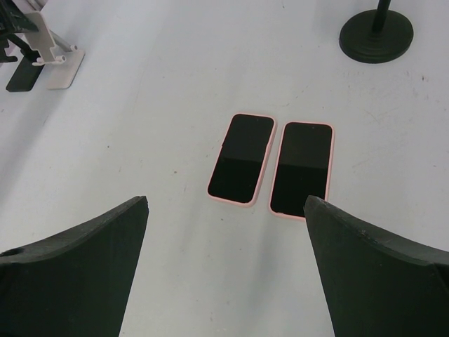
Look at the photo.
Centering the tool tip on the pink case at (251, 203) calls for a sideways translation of 3.5 centimeters right.
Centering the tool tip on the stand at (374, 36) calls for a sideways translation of 24.2 centimeters right.
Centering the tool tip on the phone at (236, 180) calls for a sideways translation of 1.4 centimeters right.
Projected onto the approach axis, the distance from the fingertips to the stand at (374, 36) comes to 36.8 centimeters.
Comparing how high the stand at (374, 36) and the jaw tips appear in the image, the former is higher.
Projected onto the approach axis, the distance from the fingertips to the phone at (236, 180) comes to 16.2 centimeters.
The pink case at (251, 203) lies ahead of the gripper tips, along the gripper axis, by 12.6 centimeters.
